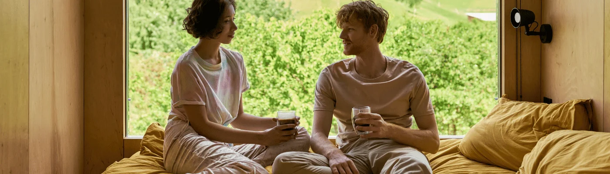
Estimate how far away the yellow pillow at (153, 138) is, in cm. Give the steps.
Edges: (154, 122), (151, 156)
Real size: about 18.4 cm
Apparent size = sqrt((154 - 151)^2 + (156 - 122)^2) = 34 px
Focal length: about 490 px
Depth = focal length * real size / apparent size = 490 * 18.4 / 34 = 265.2 cm
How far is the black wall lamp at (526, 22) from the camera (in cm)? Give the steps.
Edges: (510, 12), (552, 38)
Real size: about 28.9 cm
Apparent size = sqrt((552 - 510)^2 + (38 - 12)^2) = 49 px
Depth = focal length * real size / apparent size = 490 * 28.9 / 49 = 289.0 cm
